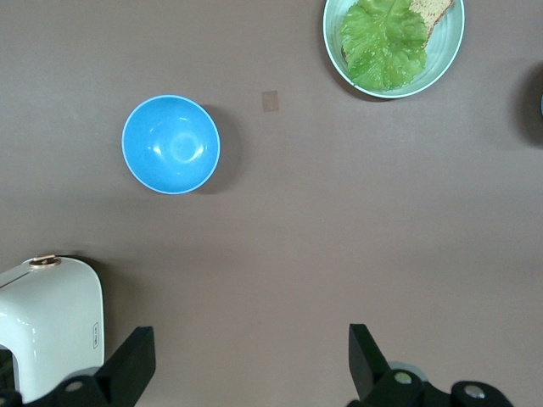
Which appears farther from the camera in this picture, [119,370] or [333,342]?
[333,342]

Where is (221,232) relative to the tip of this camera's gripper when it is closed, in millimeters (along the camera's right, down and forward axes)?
(-73, -21, 363)

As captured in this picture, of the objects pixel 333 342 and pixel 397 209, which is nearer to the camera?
pixel 397 209

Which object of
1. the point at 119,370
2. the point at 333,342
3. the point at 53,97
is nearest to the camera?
the point at 119,370

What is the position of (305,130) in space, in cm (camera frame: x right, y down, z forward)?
(4.7, -11.7, 50.2)

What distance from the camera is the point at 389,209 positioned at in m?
0.525

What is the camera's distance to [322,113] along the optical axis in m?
0.498

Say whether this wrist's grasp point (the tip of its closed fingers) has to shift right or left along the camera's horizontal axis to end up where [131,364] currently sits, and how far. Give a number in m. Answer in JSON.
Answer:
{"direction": "left", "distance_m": 0.045}

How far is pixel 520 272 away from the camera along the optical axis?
0.547 meters

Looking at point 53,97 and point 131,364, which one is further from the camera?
point 53,97

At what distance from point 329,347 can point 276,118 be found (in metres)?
0.394

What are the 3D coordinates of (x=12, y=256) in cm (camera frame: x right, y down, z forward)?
(-42.5, 8.0, 52.9)

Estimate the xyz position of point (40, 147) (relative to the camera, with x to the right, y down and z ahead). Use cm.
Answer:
(-35.9, -9.2, 50.0)

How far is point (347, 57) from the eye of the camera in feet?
1.488

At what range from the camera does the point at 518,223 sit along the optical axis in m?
0.532

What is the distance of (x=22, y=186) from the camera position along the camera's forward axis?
0.510 meters

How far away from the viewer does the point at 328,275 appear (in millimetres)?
542

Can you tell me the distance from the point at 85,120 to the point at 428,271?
23.45 inches

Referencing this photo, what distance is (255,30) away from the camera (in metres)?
0.476

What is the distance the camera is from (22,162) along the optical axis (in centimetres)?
50.3

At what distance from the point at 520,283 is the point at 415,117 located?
0.337 metres

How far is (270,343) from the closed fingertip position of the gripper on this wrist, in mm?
435

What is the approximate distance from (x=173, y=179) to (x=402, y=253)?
0.382m

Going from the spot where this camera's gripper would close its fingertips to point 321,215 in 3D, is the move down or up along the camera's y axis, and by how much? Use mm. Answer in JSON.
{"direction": "up", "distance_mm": 48}

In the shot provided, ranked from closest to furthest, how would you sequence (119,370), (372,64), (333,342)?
1. (119,370)
2. (372,64)
3. (333,342)

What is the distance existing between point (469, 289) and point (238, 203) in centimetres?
41.3

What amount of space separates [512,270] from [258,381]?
474 mm
